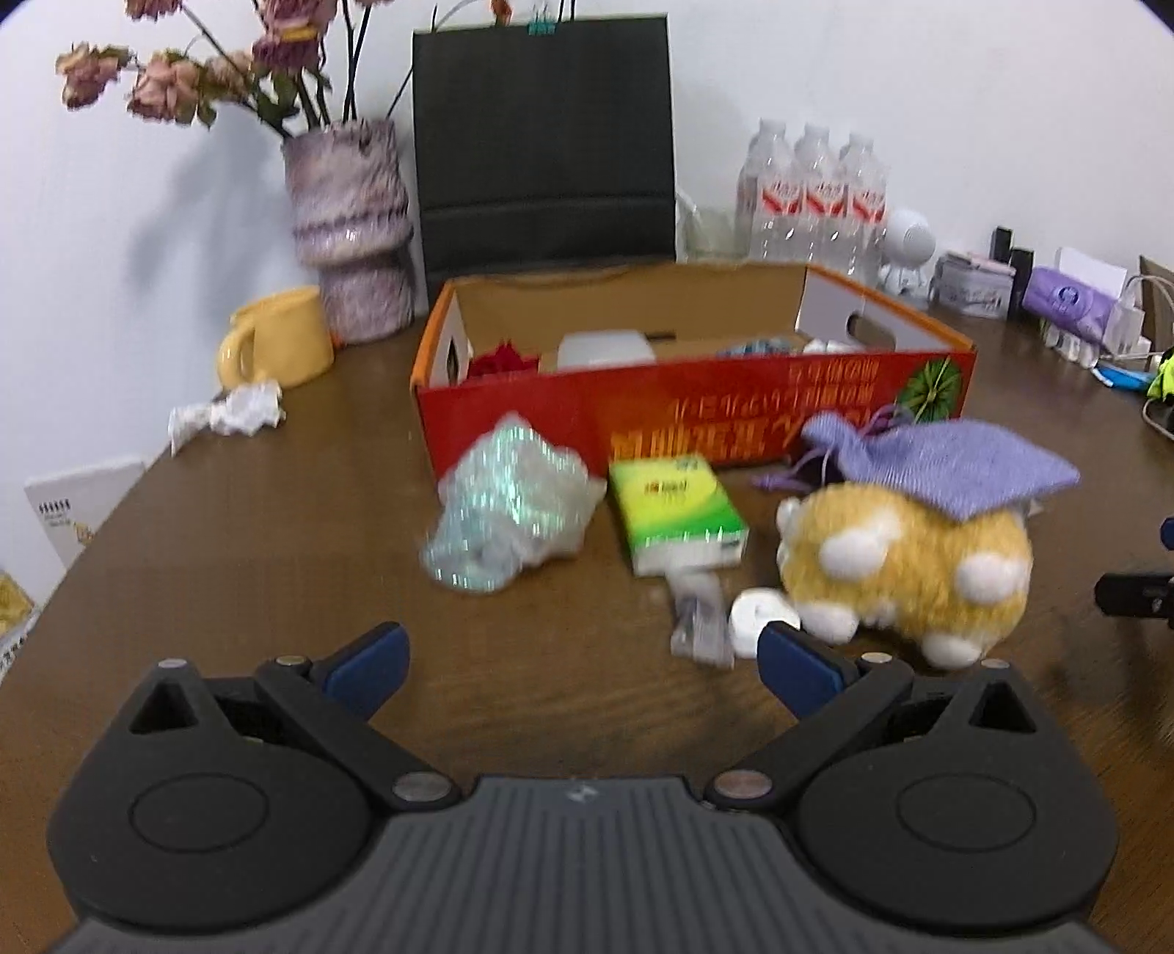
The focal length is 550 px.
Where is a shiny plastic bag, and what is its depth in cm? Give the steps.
Location: (507, 514)
Endpoints: (460, 590), (555, 446)
Apparent size = sqrt((555 - 460)**2 + (590 - 446)**2) = 173 px
Real size ~ 7.0 cm
Distance = focal length * real size / apparent size = 550 * 7.0 / 173 = 22.3 cm
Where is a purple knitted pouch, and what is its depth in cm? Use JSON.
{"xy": [946, 461], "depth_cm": 18.6}
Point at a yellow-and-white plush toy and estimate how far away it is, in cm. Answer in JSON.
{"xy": [910, 573], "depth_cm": 16.6}
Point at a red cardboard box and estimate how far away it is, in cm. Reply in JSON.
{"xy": [660, 418], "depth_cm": 26.5}
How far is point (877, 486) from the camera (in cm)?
18.9
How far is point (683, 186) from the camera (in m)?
0.591
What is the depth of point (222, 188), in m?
0.512
